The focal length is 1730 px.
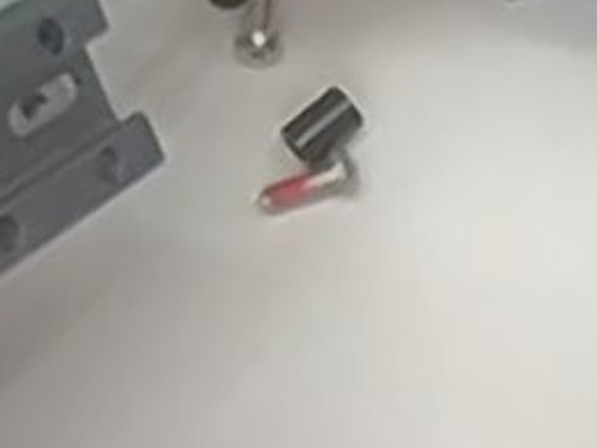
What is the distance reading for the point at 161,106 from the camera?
25.2 centimetres

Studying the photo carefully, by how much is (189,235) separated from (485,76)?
0.157 feet

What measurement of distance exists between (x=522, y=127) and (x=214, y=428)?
61 millimetres

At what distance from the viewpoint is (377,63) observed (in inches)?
9.80

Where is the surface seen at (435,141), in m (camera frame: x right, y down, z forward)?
(0.020, -0.012, 0.246)

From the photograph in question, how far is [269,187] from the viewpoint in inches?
9.59

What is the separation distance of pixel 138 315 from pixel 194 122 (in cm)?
2.9

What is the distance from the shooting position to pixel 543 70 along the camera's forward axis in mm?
247

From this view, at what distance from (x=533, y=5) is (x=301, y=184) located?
0.043 meters

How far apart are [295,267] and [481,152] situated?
0.102 ft

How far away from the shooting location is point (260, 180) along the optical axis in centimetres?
24.5

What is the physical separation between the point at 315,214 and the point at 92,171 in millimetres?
52

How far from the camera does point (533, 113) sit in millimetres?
246

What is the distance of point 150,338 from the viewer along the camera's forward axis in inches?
9.46

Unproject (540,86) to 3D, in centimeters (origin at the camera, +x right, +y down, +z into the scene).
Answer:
(3.5, -2.0, 24.7)

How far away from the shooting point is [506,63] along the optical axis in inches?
9.73

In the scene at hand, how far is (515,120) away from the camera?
0.246 metres

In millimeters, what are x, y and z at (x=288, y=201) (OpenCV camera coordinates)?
(-1, -3, 244)
